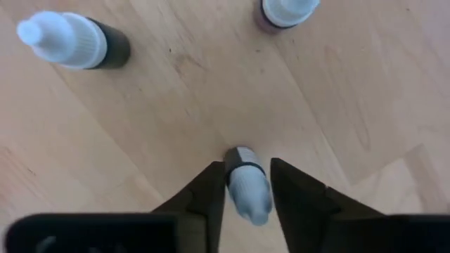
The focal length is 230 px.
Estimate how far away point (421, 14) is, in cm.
10.7
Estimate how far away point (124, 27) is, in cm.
10.2
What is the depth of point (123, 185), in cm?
12.1
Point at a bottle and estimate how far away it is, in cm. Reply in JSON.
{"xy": [74, 41], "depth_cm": 6.8}
